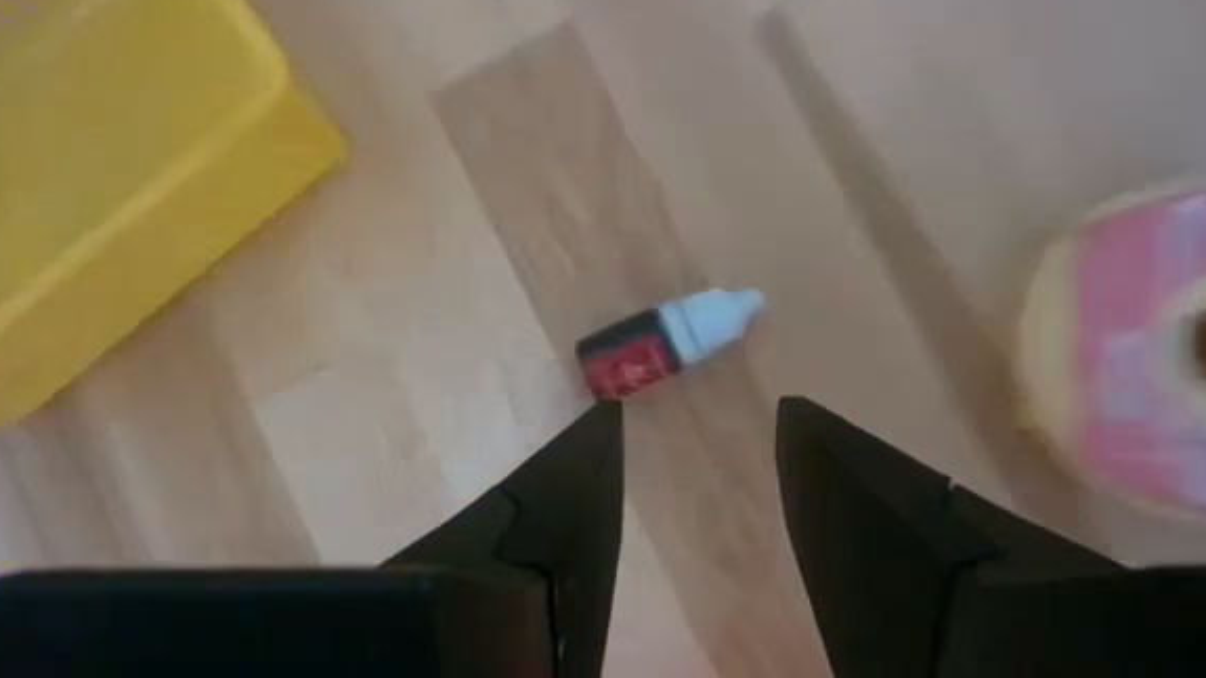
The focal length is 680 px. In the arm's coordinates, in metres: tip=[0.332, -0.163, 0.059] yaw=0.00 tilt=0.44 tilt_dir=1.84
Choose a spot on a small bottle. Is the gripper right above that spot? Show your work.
Small bottle: pixel (644, 349)
Going straight down, the gripper lands at: (719, 398)
Error right in the image ≈ -0.018 m
Error up in the image ≈ 0.014 m
Image right, in the arm's axes = (cos(yaw), sin(yaw)) = (cos(0.00), sin(0.00)) = (1.000, 0.000)
Image up, in the arm's axes = (-sin(yaw), cos(yaw)) = (0.000, 1.000)
Move = error right × image right + error up × image up = -0.018 × (1.000, 0.000) + 0.014 × (0.000, 1.000) = (-0.018, 0.014) m
New position = tip + move = (0.332, -0.163) + (-0.018, 0.014) = (0.314, -0.149) m
Distance to move = √((-0.018)² + 0.014²) = 0.023 m
Lined up (within 0.02 m)? 0.023 ≥ 0.02, so no
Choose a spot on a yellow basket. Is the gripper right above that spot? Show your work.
Yellow basket: pixel (149, 133)
Going straight down, the gripper lands at: (719, 398)
Error right in the image ≈ -0.161 m
Error up in the image ≈ 0.077 m
Image right, in the arm's axes = (cos(yaw), sin(yaw)) = (cos(0.00), sin(0.00)) = (1.000, 0.000)
Image up, in the arm's axes = (-sin(yaw), cos(yaw)) = (0.000, 1.000)
Move = error right × image right + error up × image up = -0.161 × (1.000, 0.000) + 0.077 × (0.000, 1.000) = (-0.161, 0.077) m
New position = tip + move = (0.332, -0.163) + (-0.161, 0.077) = (0.171, -0.086) m
Distance to move = √((-0.161)² + 0.077²) = 0.178 m
Lined up (within 0.02 m)? 0.178 ≥ 0.02, so no
